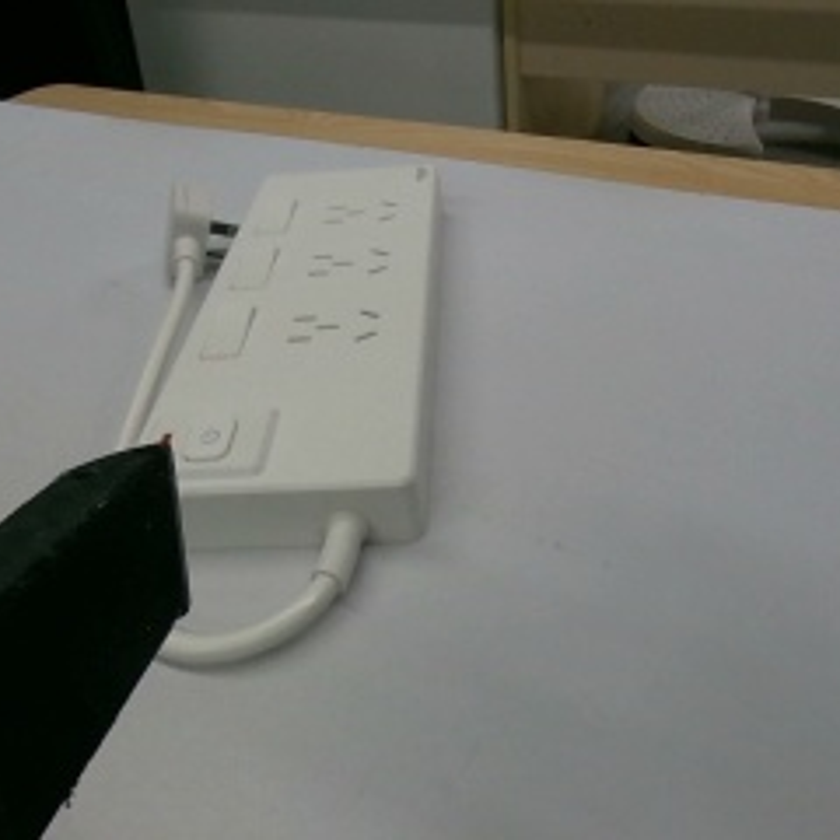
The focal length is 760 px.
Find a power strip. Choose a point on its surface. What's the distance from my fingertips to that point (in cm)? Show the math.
Where the fingertips would meet: pixel (520, 463), depth ~ 11.2 cm
Power strip: pixel (288, 411), depth ~ 23.3 cm
Ahead = object depth - fingertip depth = 23.3 - 11.2 = 12.1 cm
Right of the fingertips ~ -6.1 cm
Down from the fingertips ~ -0.9 cm
Straight-line distance = sqrt(ahead**2 + right**2 + down**2) = sqrt(12.1**2 + (-6.1)**2 + (-0.9)**2) = 13.6 cm
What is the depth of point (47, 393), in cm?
29.0
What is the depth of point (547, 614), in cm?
20.0
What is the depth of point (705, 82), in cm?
135.6
